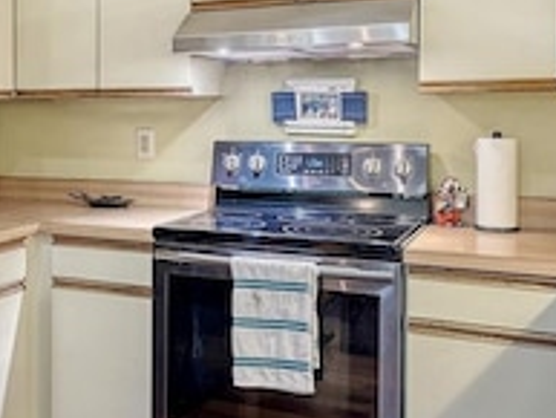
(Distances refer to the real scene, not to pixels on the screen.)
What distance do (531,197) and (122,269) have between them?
1320 millimetres

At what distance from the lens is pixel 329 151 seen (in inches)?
120

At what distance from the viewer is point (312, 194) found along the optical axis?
307 centimetres

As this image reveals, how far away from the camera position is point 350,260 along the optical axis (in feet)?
8.18

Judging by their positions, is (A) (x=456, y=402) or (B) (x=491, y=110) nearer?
(A) (x=456, y=402)

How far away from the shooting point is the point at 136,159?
3.31 m

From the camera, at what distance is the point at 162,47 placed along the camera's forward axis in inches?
115

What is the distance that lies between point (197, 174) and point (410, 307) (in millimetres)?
1065

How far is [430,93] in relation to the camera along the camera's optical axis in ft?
9.72

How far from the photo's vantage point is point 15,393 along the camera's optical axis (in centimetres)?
269

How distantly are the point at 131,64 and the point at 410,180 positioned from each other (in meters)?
1.03

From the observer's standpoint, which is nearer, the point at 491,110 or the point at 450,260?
the point at 450,260

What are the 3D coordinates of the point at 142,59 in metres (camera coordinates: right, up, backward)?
(-0.49, 0.54, -2.95)

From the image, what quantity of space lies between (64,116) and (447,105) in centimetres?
146

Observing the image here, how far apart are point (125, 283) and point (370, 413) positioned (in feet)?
2.63

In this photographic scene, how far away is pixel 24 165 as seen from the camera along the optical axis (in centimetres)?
345

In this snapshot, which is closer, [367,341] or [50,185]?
[367,341]

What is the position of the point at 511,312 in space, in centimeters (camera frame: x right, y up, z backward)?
(57, -25, -244)

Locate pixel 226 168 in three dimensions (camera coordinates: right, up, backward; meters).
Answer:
(-0.21, 0.15, -3.17)

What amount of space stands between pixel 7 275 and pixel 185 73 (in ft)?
3.10

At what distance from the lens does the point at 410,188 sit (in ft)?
9.85
